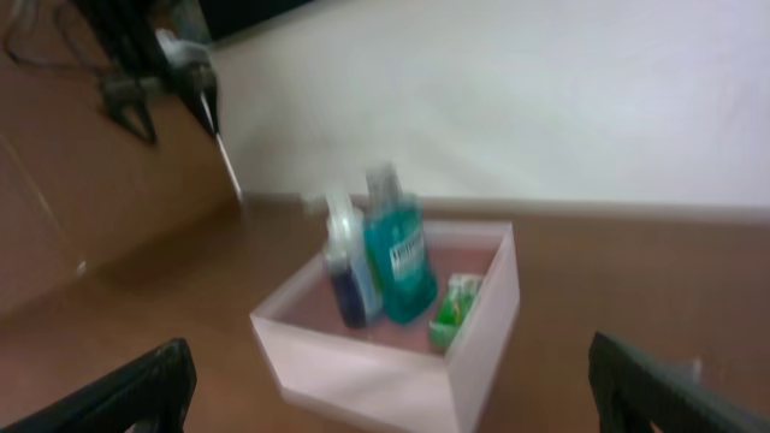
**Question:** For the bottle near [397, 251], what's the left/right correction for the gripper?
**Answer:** 1.5 cm to the right

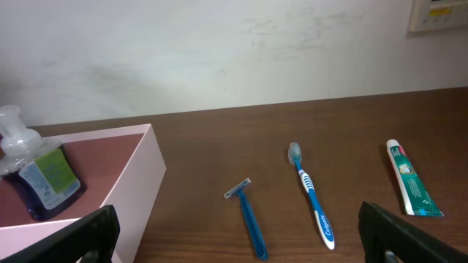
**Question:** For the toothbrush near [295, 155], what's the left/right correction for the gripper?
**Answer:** 10.1 cm to the right

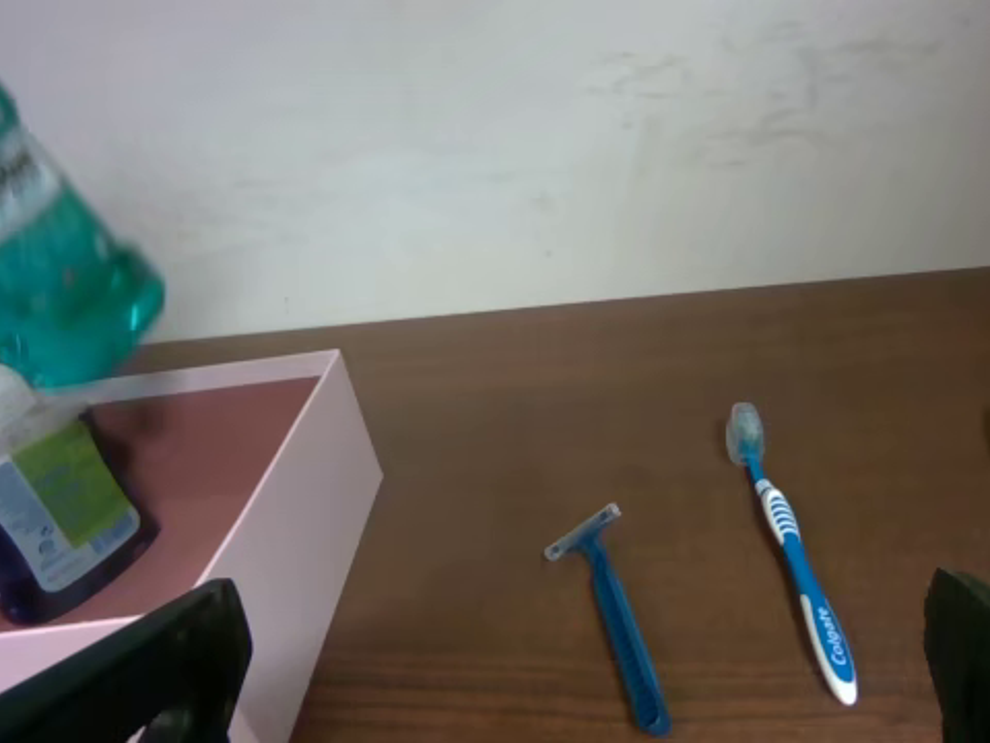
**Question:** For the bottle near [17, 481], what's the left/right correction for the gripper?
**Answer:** 27.2 cm to the left

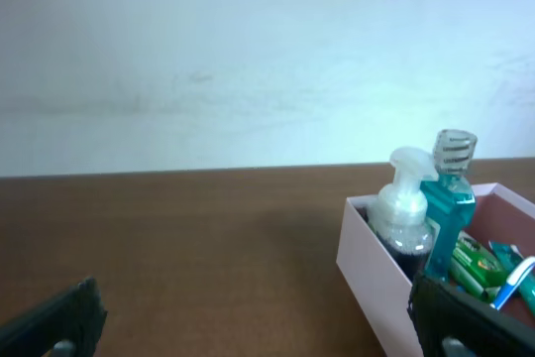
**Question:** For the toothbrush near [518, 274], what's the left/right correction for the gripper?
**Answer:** 25.4 cm to the right

